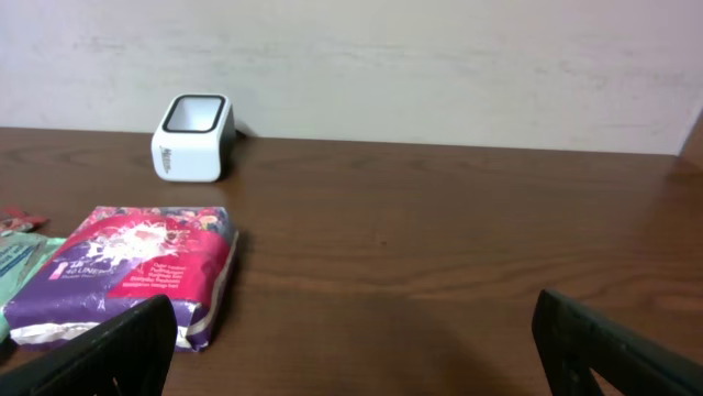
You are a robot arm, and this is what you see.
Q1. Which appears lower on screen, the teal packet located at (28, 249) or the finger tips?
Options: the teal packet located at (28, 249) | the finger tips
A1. the finger tips

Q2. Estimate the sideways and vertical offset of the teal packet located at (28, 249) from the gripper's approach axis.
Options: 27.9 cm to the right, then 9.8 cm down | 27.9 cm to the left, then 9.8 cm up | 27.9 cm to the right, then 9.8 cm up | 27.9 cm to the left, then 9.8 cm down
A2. 27.9 cm to the left, then 9.8 cm down

